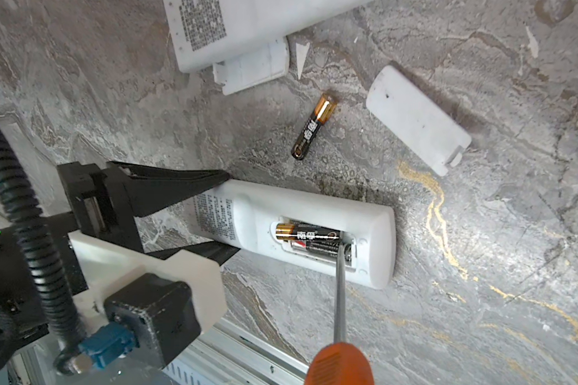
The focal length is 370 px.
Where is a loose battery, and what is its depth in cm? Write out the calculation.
Pixel: (315, 128)
Edge pixels: (295, 159), (332, 95)
Apparent size = √((332 − 295)² + (159 − 95)²) = 74 px
Real size ≈ 4.4 cm
Depth = focal length × real size ÷ apparent size = 370 × 4.4 ÷ 74 = 22.0 cm
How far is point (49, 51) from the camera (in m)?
0.366
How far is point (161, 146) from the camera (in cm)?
32.2
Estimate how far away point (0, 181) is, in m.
0.126
